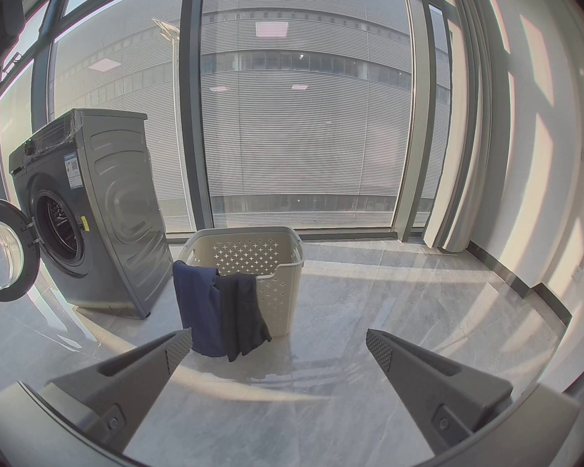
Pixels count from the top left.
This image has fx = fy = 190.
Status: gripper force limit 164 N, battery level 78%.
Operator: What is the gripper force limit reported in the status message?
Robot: 164 N
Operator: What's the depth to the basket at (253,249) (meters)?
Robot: 0.73 m.
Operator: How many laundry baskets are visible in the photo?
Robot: There is one laundry basket visible.
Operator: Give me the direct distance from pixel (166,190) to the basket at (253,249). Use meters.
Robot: 0.90 m.
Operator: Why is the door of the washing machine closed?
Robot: The door of the washing machine is not closed; it is standing open.
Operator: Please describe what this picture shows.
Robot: The picture shows a sunlit room with a grey front-loading washing machine, a light-coloured basket with dark garments draped over its rim, large windows with a curtain to the right, and two gripper fingers in the foreground.
